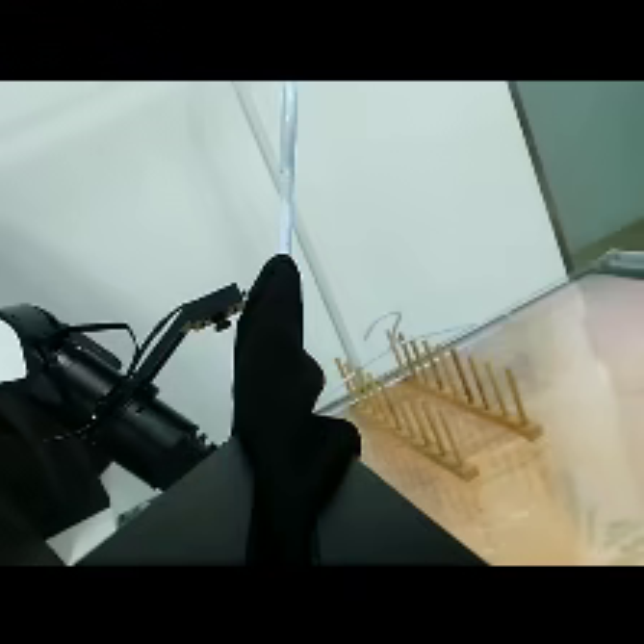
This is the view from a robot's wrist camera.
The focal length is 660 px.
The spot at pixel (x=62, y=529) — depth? 43.7 in.
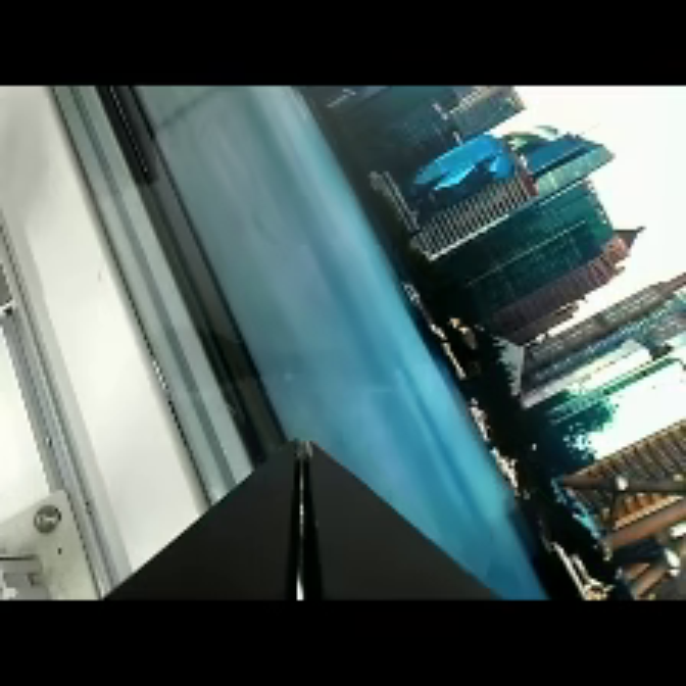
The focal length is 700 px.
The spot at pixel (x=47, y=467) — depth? 22.0 in.
